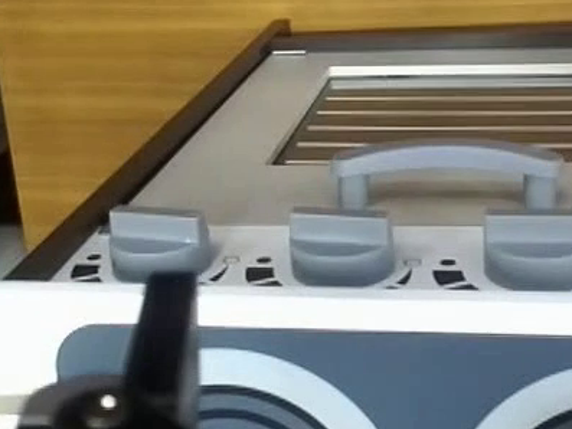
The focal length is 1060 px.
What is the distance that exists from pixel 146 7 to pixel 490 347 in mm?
590

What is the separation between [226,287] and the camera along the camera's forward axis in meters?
0.354

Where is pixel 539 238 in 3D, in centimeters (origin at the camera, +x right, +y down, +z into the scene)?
(8.7, 0.8, 36.2)

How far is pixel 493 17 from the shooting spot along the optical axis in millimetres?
800

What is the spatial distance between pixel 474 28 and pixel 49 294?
0.497 metres

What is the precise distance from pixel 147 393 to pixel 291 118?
1.605ft

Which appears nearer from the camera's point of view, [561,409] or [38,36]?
[561,409]

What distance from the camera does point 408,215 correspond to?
1.465 ft

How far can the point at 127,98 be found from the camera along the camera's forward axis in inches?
35.05

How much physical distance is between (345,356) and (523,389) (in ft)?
0.189

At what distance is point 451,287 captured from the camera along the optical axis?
36.0 cm

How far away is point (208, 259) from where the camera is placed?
400 millimetres

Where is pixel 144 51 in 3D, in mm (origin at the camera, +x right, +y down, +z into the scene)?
(-116, -135, 870)

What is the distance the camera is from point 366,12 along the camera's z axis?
818 millimetres

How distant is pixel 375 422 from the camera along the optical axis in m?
0.354

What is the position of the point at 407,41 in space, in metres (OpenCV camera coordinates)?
(0.087, -0.125, 0.757)

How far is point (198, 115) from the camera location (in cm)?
61.2

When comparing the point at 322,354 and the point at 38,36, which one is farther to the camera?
the point at 38,36

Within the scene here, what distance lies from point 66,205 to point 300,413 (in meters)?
0.623

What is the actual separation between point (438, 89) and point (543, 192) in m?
0.249
